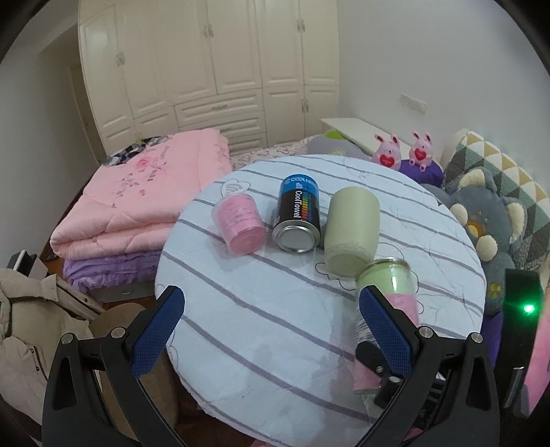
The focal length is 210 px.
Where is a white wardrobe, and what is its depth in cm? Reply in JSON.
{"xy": [253, 70], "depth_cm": 144.3}
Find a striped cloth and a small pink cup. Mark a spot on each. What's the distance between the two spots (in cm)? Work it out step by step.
Striped cloth: at (262, 343), depth ≈ 20.0 cm
Small pink cup: at (235, 215), depth ≈ 27.8 cm
Gap across the image ≈ 14.4 cm
Depth gap = 27.8 − 20.0 = 7.8 cm
Distance = √(gap across the image² + depth gap²) = √(14.4² + 7.8²) = 16.4 cm
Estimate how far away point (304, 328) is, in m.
0.211
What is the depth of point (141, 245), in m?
0.720
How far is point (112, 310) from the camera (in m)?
0.518
